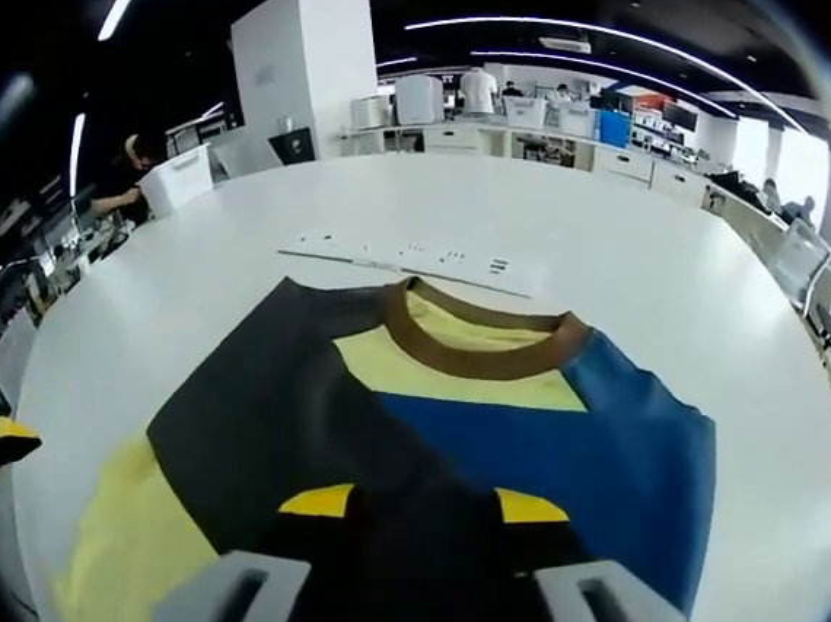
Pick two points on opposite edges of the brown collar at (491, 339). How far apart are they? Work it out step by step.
Physical span ≈ 12.5 cm
Edge pixels: (386, 315), (571, 358)
Span in pixels = sqrt((571 - 386)^2 + (358 - 315)^2) = 190 px
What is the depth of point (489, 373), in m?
0.171
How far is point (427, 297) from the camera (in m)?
0.222
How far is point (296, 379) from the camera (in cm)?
17.4
